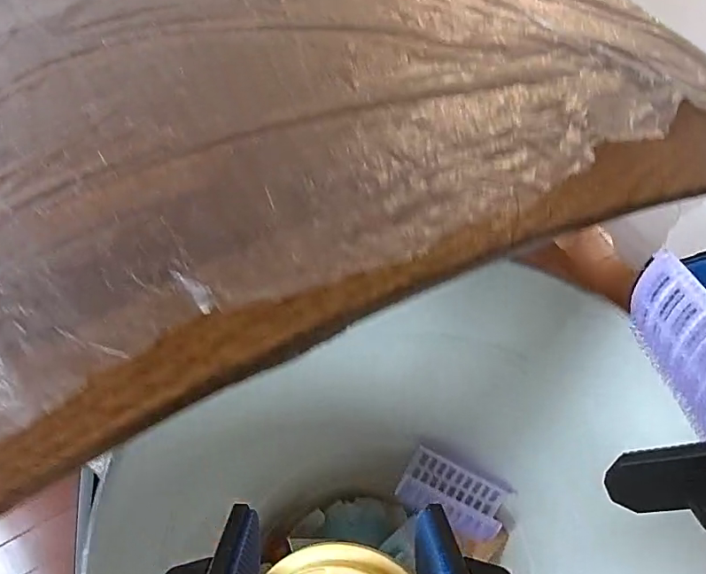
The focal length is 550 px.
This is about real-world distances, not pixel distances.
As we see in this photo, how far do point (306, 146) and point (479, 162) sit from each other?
0.173 ft

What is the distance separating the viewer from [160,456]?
0.577 ft

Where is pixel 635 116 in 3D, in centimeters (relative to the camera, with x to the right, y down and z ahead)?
(12.1, -8.0, 20.8)

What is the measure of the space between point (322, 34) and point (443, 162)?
86mm

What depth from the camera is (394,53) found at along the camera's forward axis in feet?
0.66

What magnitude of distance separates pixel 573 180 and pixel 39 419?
167 mm

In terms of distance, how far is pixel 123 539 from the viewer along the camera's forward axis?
154 millimetres

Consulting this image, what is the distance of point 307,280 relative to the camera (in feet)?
0.42

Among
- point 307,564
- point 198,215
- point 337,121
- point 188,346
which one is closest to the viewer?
point 307,564

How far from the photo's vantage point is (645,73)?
0.798 ft

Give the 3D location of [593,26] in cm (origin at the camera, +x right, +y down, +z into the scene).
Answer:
(13.8, -15.8, 27.0)

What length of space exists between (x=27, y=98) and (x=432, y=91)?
0.474 ft

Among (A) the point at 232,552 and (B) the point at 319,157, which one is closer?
(A) the point at 232,552

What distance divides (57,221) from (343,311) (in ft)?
0.26

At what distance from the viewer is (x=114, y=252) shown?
126 millimetres

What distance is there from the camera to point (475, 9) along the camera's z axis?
9.67 inches

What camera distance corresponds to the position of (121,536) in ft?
0.50

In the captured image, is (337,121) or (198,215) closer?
(198,215)

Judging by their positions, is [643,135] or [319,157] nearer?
[319,157]

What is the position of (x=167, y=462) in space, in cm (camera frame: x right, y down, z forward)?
(-6.7, 6.1, 18.0)

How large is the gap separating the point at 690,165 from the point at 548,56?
7.9 centimetres

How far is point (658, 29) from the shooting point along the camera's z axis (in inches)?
12.05

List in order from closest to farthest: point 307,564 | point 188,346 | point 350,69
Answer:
point 307,564
point 188,346
point 350,69
